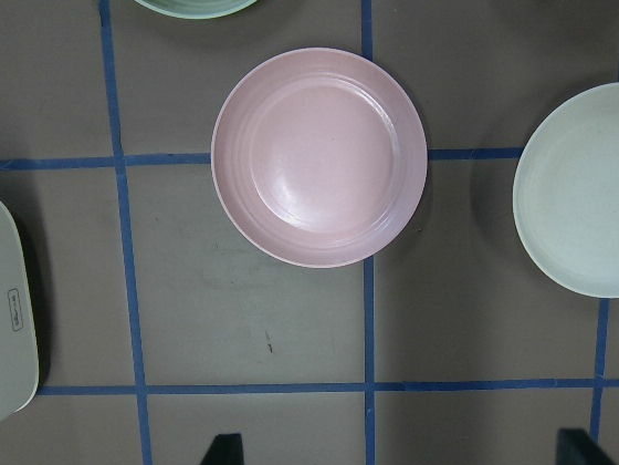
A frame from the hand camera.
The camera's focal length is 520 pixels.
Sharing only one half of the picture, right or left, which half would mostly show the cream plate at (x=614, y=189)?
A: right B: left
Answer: A
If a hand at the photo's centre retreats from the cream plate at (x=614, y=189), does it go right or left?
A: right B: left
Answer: B
